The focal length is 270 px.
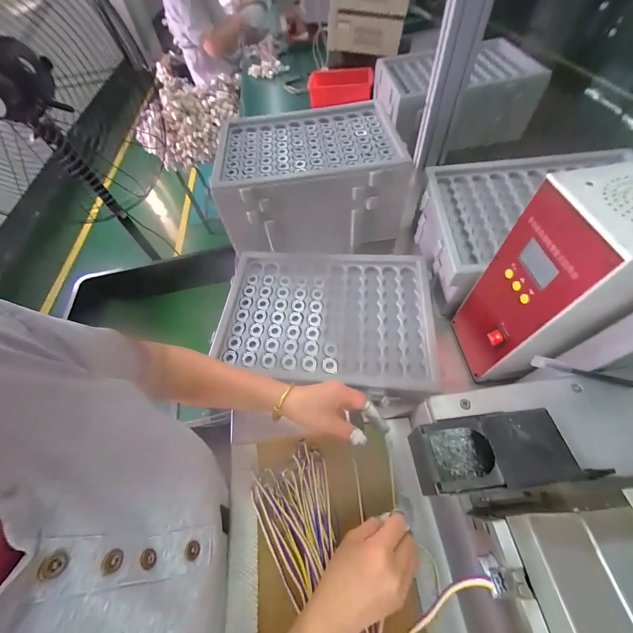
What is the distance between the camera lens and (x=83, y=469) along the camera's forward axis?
183mm

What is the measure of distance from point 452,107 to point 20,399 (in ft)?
3.396

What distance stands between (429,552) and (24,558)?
1.224 feet

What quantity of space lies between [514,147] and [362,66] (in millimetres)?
771

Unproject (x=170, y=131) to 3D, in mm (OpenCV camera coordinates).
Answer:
(-728, -922, 1340)

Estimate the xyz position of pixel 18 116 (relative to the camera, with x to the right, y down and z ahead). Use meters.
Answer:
(-0.809, -0.543, 0.730)

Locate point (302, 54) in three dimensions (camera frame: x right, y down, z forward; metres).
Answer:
(-0.072, -1.323, 1.359)

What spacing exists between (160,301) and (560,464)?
102.1 cm

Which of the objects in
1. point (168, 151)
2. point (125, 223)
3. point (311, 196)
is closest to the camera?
point (311, 196)

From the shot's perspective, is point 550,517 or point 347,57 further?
point 347,57

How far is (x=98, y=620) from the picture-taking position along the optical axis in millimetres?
153

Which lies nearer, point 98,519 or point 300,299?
point 98,519

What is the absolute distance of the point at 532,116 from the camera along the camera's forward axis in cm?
81.3

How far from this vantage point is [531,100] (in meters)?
0.789

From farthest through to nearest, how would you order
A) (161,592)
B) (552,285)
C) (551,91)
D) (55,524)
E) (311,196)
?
1. (551,91)
2. (311,196)
3. (552,285)
4. (161,592)
5. (55,524)

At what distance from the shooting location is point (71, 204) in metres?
0.908

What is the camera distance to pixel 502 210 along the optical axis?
1.772ft

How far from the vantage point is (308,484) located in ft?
1.179

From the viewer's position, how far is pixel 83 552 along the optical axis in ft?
0.533

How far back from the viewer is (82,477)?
18.0 centimetres

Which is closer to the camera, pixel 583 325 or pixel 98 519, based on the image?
pixel 98 519

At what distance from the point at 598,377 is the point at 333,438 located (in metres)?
0.325

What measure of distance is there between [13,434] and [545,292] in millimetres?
463
